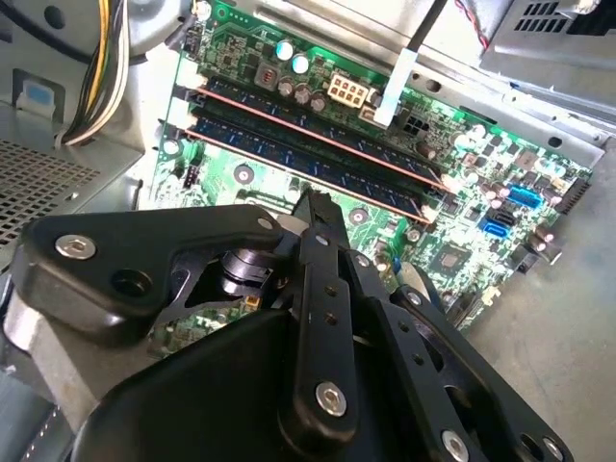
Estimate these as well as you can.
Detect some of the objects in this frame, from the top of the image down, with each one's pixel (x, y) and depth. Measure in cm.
black cable: [420, 36], 18.0 cm
black cable: [83, 58], 20.1 cm
perforated metal box: [567, 61], 14.2 cm
black cable: [80, 114], 19.6 cm
black RAM module: [298, 119], 18.8 cm
perforated metal box: [38, 180], 16.7 cm
green circuit board: [464, 262], 25.7 cm
green circuit board: [172, 337], 29.0 cm

